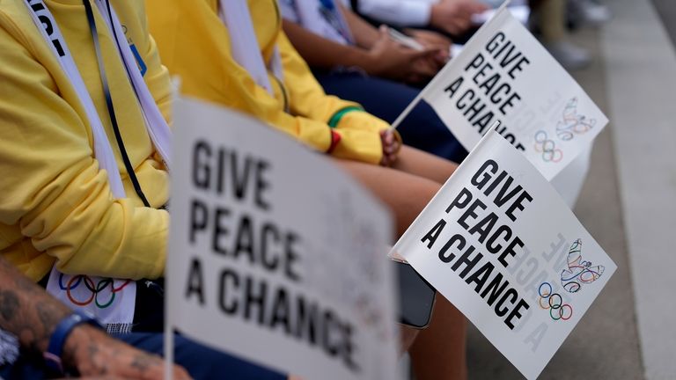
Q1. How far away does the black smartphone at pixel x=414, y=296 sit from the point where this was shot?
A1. 1.81 metres

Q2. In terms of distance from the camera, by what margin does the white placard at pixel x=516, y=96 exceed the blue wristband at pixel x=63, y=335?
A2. 0.54 metres

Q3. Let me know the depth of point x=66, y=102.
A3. 1.78 metres

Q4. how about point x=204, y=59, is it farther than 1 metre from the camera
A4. yes

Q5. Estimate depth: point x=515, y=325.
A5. 1.85 metres

